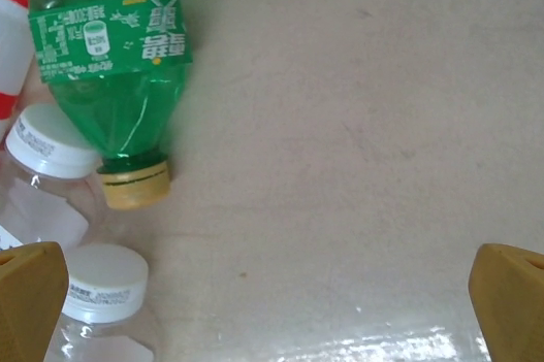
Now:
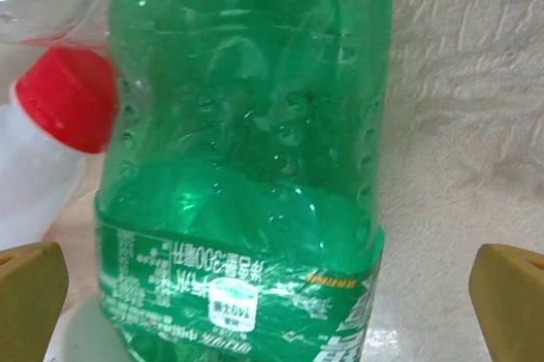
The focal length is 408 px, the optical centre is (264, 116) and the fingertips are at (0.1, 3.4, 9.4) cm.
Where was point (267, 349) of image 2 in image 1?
[120, 60]
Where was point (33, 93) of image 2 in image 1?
out of view
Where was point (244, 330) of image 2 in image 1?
[105, 52]
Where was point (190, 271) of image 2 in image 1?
[73, 26]
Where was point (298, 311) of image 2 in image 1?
[125, 26]
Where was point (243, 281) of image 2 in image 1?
[97, 20]
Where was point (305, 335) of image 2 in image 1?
[133, 41]
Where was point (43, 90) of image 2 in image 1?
out of view
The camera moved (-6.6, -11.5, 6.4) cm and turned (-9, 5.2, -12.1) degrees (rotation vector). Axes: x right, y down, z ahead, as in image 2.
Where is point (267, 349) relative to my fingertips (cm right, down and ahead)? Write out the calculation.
Match in image 1: (120, 60)
Lens distortion: small
Without the rotation = (120, 60) rotated by (9, -5.2, 12.1) degrees = (93, -46)
Parallax in y = -46 - 349 = -395 px
Pixels from centre = -46 - 116 = -162 px
Depth = (focal length * move down - pixels from centre * move ahead) / parallax = (408 * (-11.5) - (-162) * 6.4) / (-395) = (-4692 - (-1036.8)) / (-395) = -3655.2 / (-395) = 9.3 cm
Right of the camera = (x - centre x) * depth / focal length = (267 - 264) * 9.3 / 408 = 0.1 cm
Down from the camera = (y - centre y) * depth / focal length = (349 - 116) * 9.3 / 408 = 5.3 cm
From the fingertips = (right, down, depth) - fingertips = (0.1, 5.3, 9.3) - (0.1, 3.4, 9.4) = (0.0, 1.9, -0.1) cm
Would closing now pinch that exact spot? maybe
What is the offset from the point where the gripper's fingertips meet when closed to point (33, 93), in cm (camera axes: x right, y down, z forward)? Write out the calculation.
Match in image 1: out of view, so can't triangulate
Depth: about 10.4 cm
Right of the camera = (x - centre x) * depth / focal length = (33 - 264) * 10.4 / 408 = -5.9 cm
Down from the camera = (y - centre y) * depth / focal length = (93 - 116) * 10.4 / 408 = -0.6 cm
From the fingertips = (right, down, depth) - fingertips = (-5.9, -0.6, 10.4) - (0.1, 3.4, 9.4) = (-6.0, -4.0, 1.0) cm
Would closing now pinch that exact spot? no
